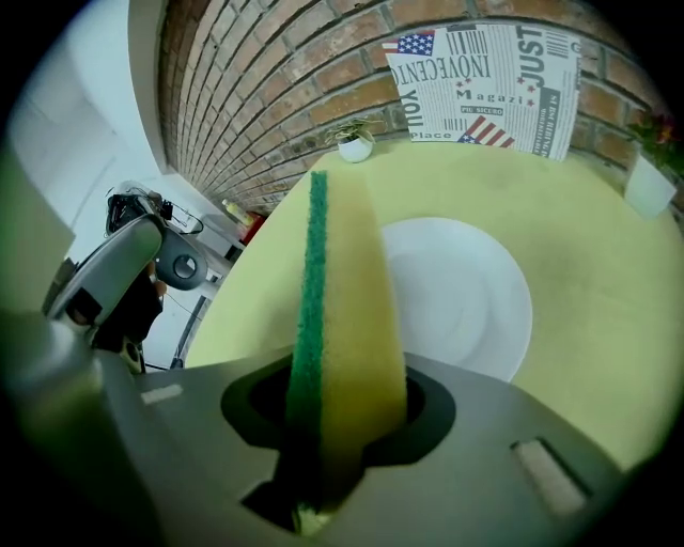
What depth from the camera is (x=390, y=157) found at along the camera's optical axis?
235mm

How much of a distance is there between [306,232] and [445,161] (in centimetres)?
22.0

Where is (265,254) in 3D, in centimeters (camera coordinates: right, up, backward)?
(-12.2, 2.0, -24.2)

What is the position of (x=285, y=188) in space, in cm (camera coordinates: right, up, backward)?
(-24.6, 34.4, -64.2)

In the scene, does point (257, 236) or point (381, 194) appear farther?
point (257, 236)

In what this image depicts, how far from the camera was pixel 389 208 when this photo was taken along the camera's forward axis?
0.176m

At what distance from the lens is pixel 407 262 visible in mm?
133

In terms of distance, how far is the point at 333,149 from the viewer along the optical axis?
0.365 metres

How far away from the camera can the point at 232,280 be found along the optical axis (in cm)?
25.4

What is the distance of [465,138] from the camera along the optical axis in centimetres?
17.2

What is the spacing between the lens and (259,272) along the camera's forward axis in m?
0.226

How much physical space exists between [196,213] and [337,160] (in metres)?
2.237

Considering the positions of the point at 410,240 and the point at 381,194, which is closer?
the point at 410,240

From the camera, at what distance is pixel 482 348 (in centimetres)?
7.3

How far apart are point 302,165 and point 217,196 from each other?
1.345m

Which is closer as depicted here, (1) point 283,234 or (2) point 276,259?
(2) point 276,259

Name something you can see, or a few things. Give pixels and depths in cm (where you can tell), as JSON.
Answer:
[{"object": "white plate", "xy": [470, 299], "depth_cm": 9.2}, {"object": "yellow-and-green sponge", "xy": [345, 311]}]

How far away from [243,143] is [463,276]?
76.9cm
